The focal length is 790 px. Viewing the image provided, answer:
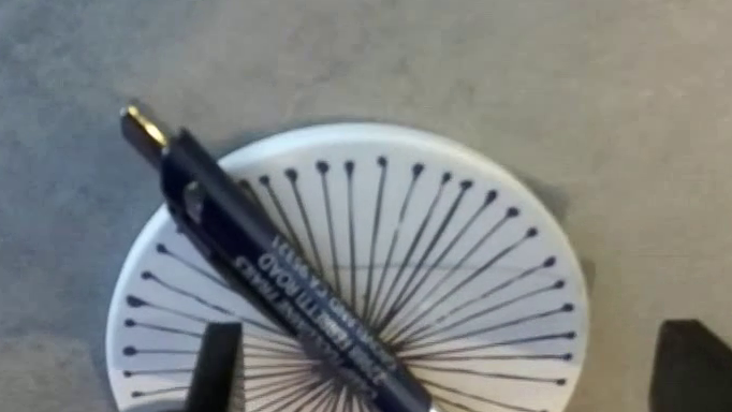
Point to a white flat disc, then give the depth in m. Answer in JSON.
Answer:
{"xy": [499, 302], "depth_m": 0.172}

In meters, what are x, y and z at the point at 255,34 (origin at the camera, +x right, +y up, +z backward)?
(-0.021, 0.032, -0.148)

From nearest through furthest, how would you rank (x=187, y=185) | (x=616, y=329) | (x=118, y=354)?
(x=187, y=185), (x=118, y=354), (x=616, y=329)

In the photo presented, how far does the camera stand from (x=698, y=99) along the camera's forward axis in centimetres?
16.5

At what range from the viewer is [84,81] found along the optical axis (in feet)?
0.483

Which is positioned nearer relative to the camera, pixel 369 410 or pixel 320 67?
pixel 320 67

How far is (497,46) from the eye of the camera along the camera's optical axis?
15.5 cm

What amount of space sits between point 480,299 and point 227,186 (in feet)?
0.199

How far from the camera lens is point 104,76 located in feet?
0.484

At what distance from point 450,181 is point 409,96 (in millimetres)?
19

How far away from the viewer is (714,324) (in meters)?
0.189

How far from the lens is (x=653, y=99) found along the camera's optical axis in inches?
6.43

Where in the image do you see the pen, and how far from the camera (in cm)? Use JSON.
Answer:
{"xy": [328, 332], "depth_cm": 16.2}

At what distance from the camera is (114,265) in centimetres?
16.3

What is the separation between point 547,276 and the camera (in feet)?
0.558

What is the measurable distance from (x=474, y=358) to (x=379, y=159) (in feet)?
0.176

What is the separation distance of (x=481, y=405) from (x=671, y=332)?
4.6cm

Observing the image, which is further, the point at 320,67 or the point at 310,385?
the point at 310,385

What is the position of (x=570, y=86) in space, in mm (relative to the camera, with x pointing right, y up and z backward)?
(40, 23, -160)
